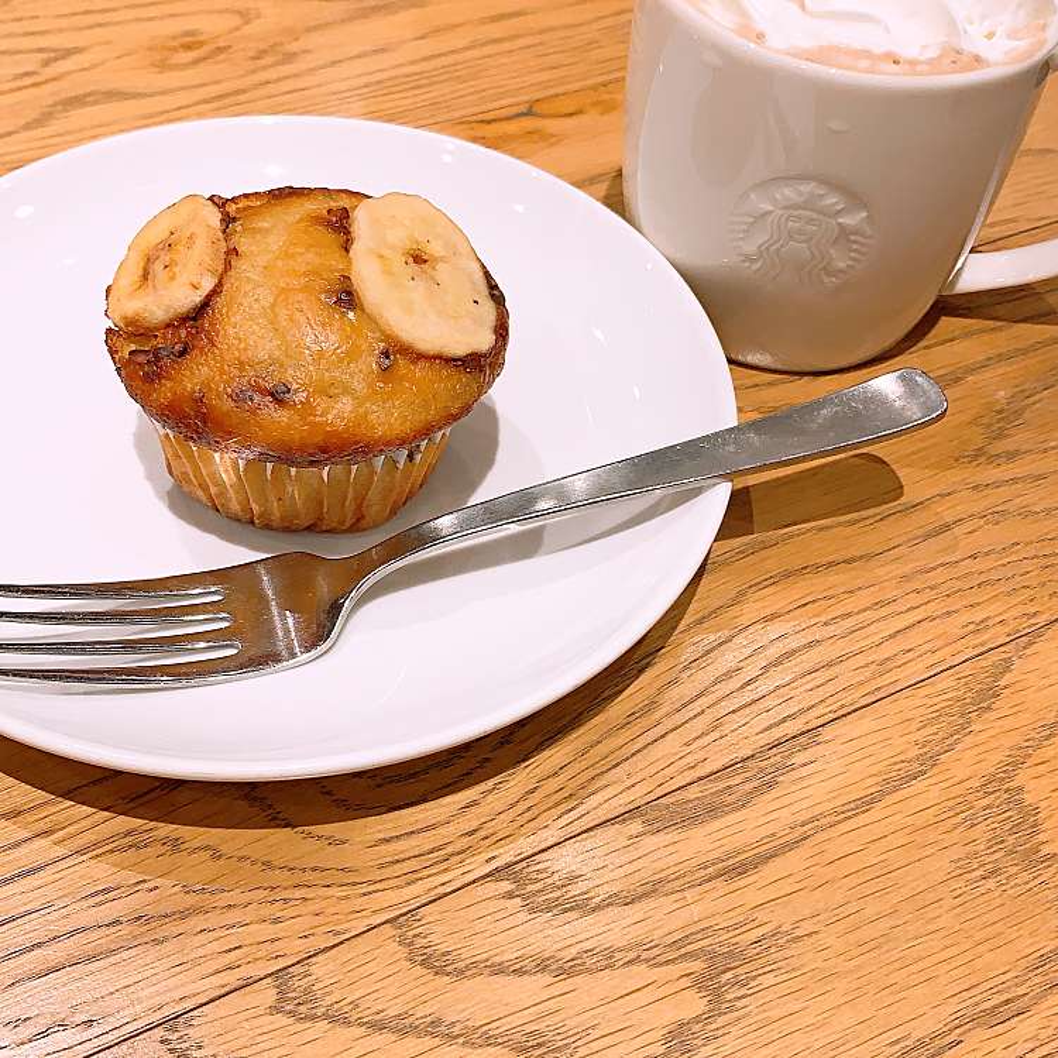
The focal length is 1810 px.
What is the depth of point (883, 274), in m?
0.39
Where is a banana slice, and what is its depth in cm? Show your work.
Pixel: (421, 277)
Edges: (364, 201), (476, 351)
Apparent span = sqrt((476 - 364)^2 + (351 - 201)^2) = 187 px
True span ≈ 3.6 cm
Distance from the camera = focal length * true span / apparent span = 1810 * 3.6 / 187 = 34.8 cm
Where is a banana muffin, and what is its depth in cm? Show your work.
Pixel: (303, 349)
Edges: (106, 343), (504, 354)
Apparent span = sqrt((504 - 106)^2 + (354 - 343)^2) = 398 px
True span ≈ 7.6 cm
Distance from the camera = focal length * true span / apparent span = 1810 * 7.6 / 398 = 34.6 cm
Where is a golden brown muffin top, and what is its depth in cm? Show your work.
Pixel: (295, 346)
Edges: (112, 312), (490, 382)
Apparent span = sqrt((490 - 112)^2 + (382 - 312)^2) = 384 px
True span ≈ 7.3 cm
Distance from the camera = focal length * true span / apparent span = 1810 * 7.3 / 384 = 34.4 cm
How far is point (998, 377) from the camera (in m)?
0.42
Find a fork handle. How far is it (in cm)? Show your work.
Pixel: (700, 461)
Edges: (374, 550), (941, 390)
Apparent span = sqrt((941 - 374)^2 + (550 - 390)^2) = 589 px
True span ≈ 11.5 cm
Distance from the camera = focal length * true span / apparent span = 1810 * 11.5 / 589 = 35.3 cm
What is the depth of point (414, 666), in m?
0.33
